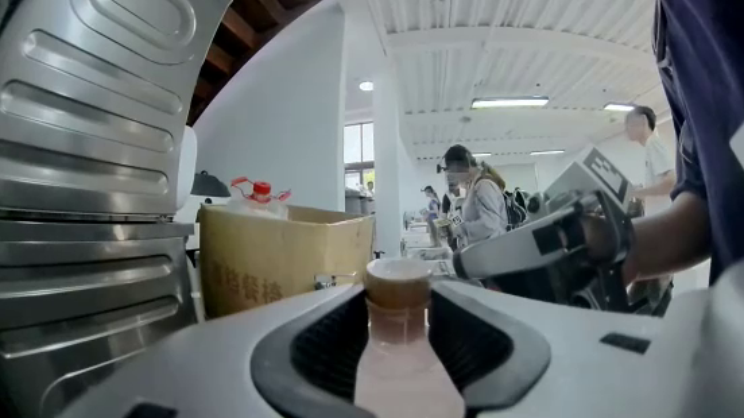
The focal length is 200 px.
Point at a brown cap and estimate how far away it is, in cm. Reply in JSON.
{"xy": [396, 285], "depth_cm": 9.5}
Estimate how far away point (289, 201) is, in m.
1.17
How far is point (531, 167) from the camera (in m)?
4.83
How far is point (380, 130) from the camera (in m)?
2.08
